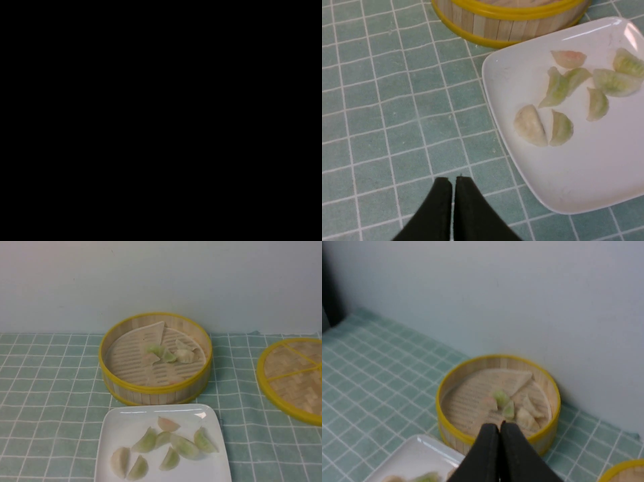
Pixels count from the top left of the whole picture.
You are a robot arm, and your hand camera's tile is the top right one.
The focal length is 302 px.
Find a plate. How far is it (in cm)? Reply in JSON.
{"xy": [583, 181], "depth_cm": 36.2}
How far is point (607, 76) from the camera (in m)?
0.393
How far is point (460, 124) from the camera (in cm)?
40.3
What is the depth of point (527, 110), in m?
0.378
